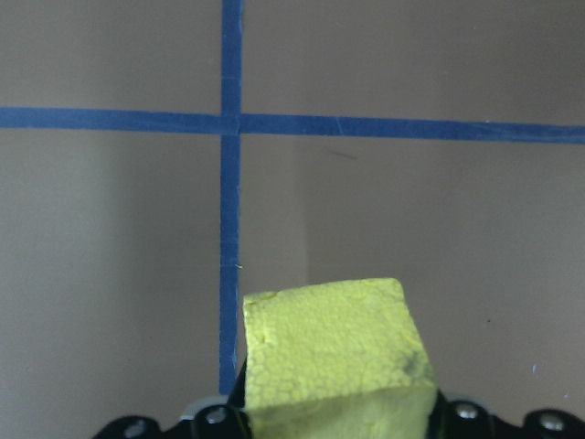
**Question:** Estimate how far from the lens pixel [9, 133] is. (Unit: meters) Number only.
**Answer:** 0.210

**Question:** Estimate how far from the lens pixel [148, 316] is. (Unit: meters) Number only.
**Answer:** 0.235

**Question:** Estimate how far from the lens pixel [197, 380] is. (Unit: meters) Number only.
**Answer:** 0.245

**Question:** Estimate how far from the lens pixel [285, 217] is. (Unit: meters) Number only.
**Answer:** 0.228

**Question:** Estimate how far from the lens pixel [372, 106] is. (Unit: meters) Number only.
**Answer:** 0.219

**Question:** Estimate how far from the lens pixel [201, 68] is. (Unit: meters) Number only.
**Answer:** 0.209

